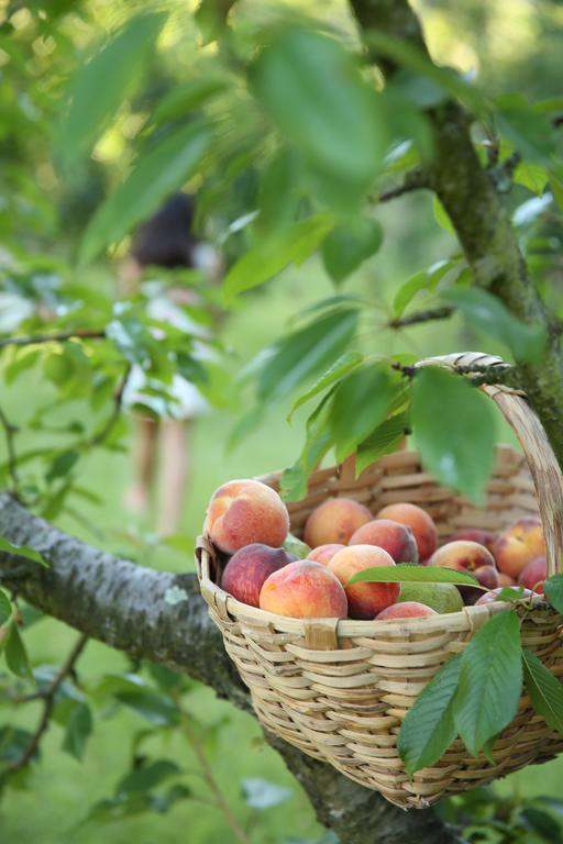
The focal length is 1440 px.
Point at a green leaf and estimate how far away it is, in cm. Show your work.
Location: (321, 104)
Endpoints: (275, 34), (372, 179)
Size in pixels = √((372 − 275)² + (179 − 34)²) = 174 px
Physical size ≈ 8.6 cm
Distance = focal length × physical size ÷ size in pixels = 1440 × 8.6 ÷ 174 = 71.2 cm
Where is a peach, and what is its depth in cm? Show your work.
Location: (304, 592)
Endpoints: (262, 587), (345, 597)
Size in pixels = √((345 − 262)² + (597 − 587)²) = 84 px
Physical size ≈ 6.5 cm
Distance = focal length × physical size ÷ size in pixels = 1440 × 6.5 ÷ 84 = 111.4 cm
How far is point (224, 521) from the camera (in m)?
1.22
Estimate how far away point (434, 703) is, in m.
1.01
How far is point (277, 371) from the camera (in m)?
0.81
